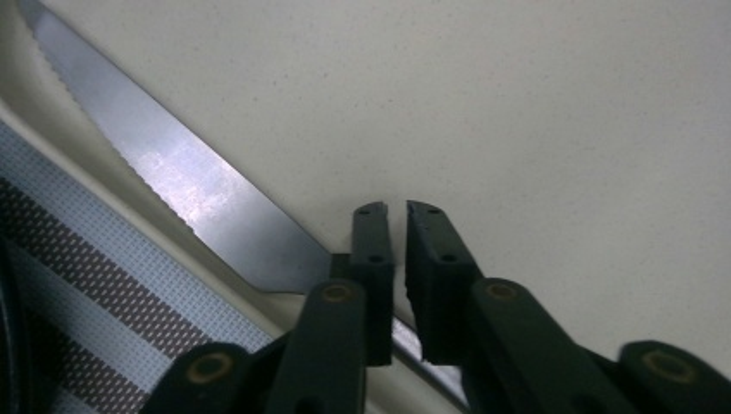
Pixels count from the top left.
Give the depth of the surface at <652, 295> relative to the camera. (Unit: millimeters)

The surface at <652, 295> sits about 138 mm away.

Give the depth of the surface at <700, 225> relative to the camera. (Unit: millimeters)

The surface at <700, 225> sits about 142 mm away.

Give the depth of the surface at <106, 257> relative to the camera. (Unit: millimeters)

The surface at <106, 257> sits about 104 mm away.

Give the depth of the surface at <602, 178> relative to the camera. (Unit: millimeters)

The surface at <602, 178> sits about 134 mm away.

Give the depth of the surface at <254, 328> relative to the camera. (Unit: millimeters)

The surface at <254, 328> sits about 105 mm away.

